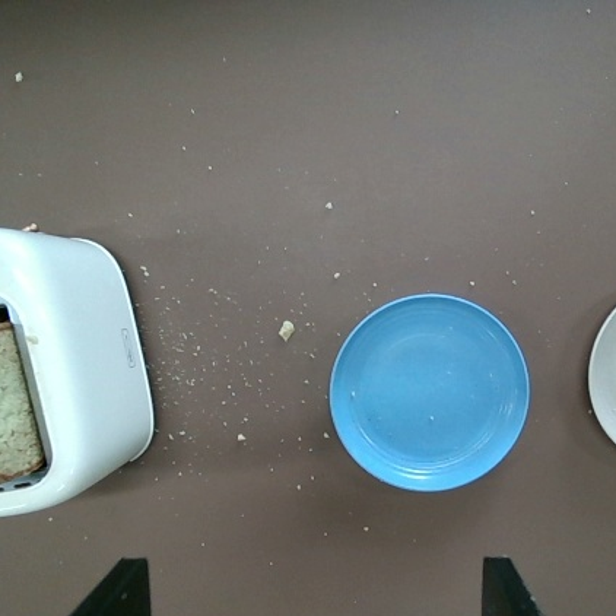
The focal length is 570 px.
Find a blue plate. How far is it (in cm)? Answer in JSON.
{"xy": [428, 386], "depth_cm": 57.6}
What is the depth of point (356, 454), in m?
0.566
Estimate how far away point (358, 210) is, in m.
0.565
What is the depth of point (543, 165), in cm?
55.9
